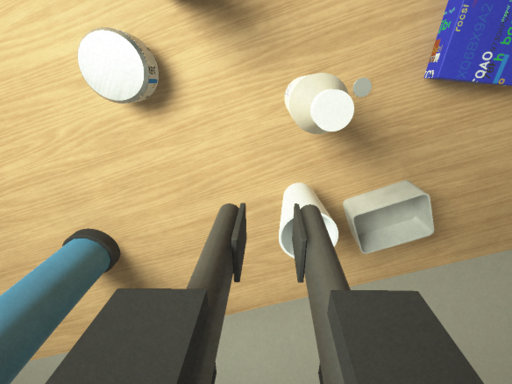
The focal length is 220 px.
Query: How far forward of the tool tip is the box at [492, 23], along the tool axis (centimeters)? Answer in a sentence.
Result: The along-axis distance from the fingertips to the box at [492, 23] works out to 22.1 cm.
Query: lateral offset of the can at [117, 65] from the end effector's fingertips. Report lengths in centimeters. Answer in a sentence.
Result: The side-to-side move that centers the gripper on the can at [117, 65] is 18.5 cm to the left.
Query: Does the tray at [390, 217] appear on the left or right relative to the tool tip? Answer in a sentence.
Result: Relative to my fingers, the tray at [390, 217] is on my right.
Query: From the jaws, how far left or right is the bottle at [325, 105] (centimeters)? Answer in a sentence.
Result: The off-center distance of the bottle at [325, 105] from the gripper centerline is 4.0 cm to the right.
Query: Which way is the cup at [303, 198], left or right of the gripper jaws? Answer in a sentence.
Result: To grasp the cup at [303, 198], the jaws have to slide right.
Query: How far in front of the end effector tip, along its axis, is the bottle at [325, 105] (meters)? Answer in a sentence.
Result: The forward distance from the fingertips along the gripper's pointing direction to the bottle at [325, 105] is 0.085 m.
